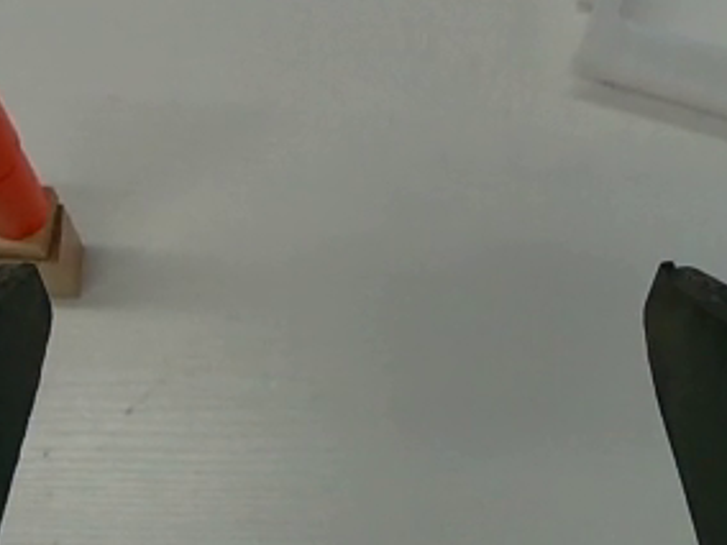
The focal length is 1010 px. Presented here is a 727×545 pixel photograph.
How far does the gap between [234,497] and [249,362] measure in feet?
0.178

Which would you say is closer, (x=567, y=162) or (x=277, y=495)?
(x=277, y=495)

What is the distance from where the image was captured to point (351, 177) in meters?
0.455

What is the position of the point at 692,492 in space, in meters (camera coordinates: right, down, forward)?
(0.042, 0.028, 0.135)

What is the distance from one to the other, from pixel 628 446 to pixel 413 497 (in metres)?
0.093

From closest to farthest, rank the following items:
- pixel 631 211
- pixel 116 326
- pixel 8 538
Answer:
1. pixel 8 538
2. pixel 116 326
3. pixel 631 211

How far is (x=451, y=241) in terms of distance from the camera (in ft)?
1.479

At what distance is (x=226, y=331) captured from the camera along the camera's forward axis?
0.429m

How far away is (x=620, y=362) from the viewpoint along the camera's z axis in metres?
0.442

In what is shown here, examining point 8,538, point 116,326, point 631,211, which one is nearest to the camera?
point 8,538

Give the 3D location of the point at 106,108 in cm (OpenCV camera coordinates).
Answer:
(-11.8, -7.5, 45.3)

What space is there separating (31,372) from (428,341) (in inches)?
11.70

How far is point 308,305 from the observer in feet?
1.431

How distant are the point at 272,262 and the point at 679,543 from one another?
20.2 cm

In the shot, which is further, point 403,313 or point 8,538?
point 403,313

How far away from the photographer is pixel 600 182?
1.528 feet

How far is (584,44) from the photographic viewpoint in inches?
17.54

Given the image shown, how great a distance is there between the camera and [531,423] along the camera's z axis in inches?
16.96

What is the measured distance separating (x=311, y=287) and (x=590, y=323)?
122 millimetres

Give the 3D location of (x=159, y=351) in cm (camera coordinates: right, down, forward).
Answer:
(-8.5, 3.2, 42.4)

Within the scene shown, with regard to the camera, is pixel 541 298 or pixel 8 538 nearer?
pixel 8 538

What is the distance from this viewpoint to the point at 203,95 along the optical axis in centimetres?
46.0

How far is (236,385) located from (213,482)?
0.039 metres
